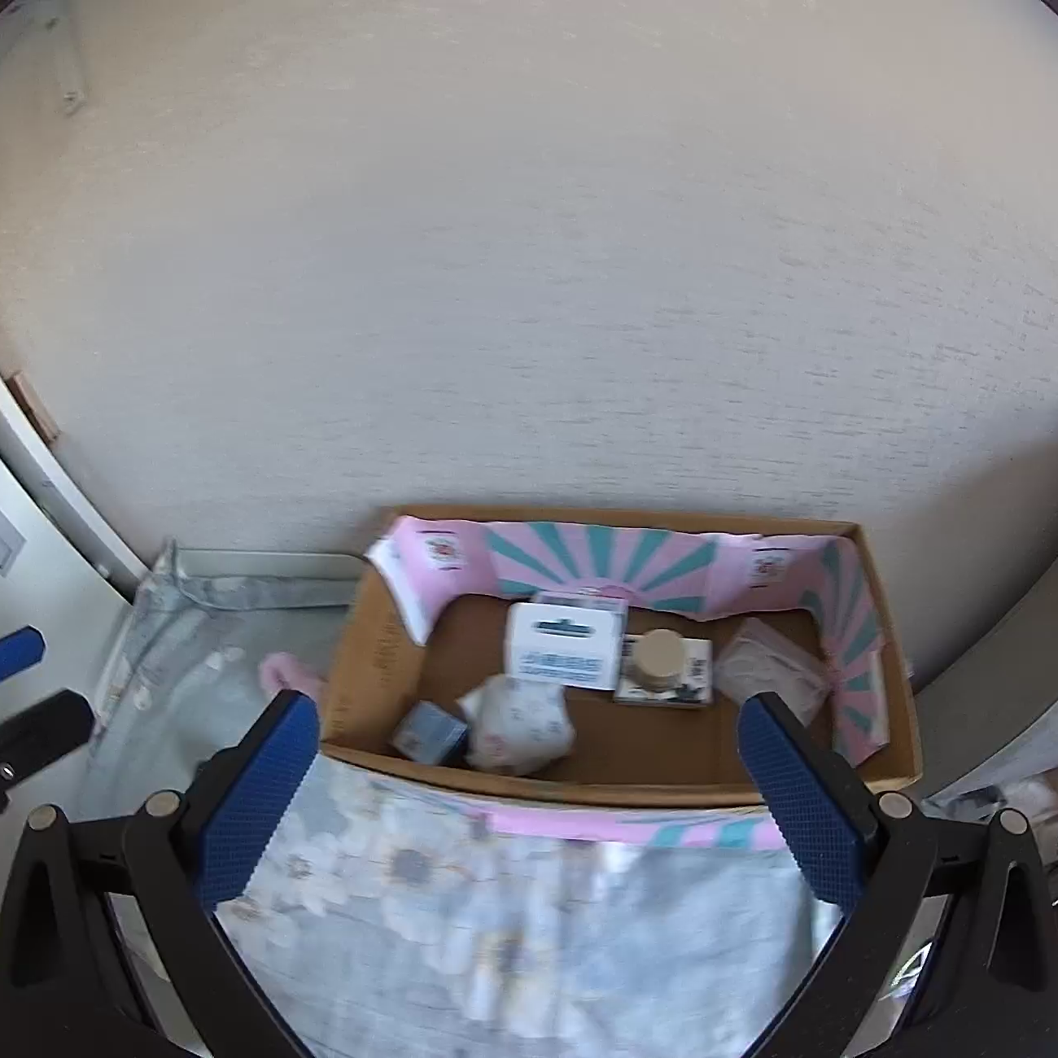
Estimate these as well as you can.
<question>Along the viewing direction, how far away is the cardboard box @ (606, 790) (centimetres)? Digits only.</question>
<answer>19.7</answer>
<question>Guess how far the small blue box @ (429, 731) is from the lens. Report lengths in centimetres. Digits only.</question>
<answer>29.5</answer>
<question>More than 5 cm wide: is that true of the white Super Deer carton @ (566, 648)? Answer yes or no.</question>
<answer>Yes</answer>
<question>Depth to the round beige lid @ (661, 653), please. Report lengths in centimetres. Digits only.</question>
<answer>28.7</answer>
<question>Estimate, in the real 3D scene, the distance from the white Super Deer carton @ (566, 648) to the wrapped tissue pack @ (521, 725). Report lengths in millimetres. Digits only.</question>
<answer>54</answer>
